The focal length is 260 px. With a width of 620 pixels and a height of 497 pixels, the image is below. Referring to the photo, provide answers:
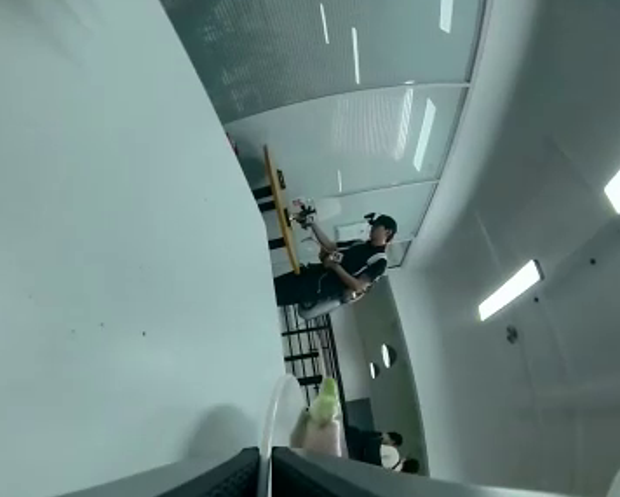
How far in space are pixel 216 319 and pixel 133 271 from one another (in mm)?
83

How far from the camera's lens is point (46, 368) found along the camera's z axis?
3.9cm

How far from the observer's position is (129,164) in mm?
105

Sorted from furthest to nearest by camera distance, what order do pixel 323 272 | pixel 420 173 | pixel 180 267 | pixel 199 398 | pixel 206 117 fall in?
pixel 420 173
pixel 323 272
pixel 206 117
pixel 180 267
pixel 199 398

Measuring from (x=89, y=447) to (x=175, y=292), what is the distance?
83 millimetres

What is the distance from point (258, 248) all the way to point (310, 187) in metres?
2.323

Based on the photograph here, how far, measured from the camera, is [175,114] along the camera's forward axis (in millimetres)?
176

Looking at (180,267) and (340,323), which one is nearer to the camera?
(180,267)

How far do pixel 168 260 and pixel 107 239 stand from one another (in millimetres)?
42

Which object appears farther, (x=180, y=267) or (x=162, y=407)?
(x=180, y=267)

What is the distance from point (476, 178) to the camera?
292.3 cm

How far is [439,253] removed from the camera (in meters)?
4.248

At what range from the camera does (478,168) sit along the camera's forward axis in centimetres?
279.1

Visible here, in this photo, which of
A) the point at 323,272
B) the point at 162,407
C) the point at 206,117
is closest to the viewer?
the point at 162,407

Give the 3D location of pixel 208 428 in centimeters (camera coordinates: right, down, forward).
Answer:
(-5.0, 9.0, 10.6)

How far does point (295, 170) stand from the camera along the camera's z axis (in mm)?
2407

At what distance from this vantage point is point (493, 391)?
10.580 ft

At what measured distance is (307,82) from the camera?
179.5 centimetres

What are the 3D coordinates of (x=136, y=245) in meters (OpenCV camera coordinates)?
(-0.070, -0.005, 0.096)

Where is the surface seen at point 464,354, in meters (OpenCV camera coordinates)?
(2.404, 1.467, 3.606)

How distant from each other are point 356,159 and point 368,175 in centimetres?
25.4

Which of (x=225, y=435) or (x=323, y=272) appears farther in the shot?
(x=323, y=272)

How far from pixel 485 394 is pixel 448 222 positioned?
100.17 inches
